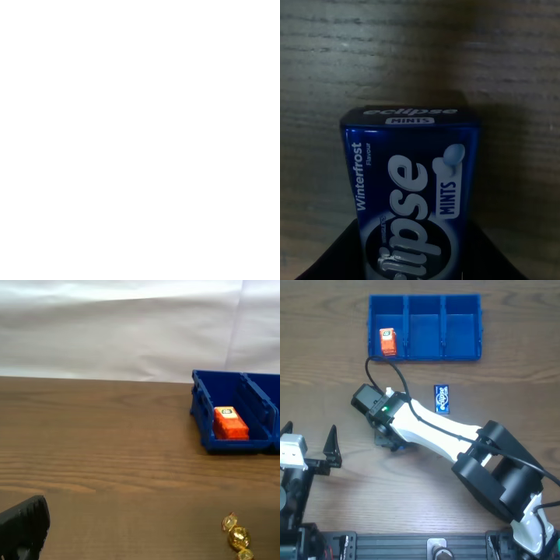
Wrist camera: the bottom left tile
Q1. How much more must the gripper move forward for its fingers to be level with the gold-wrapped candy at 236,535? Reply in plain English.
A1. Around 4.6 inches to go.

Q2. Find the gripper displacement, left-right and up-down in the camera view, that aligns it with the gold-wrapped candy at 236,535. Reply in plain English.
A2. Shift it 2.7 inches right and 6.0 inches down.

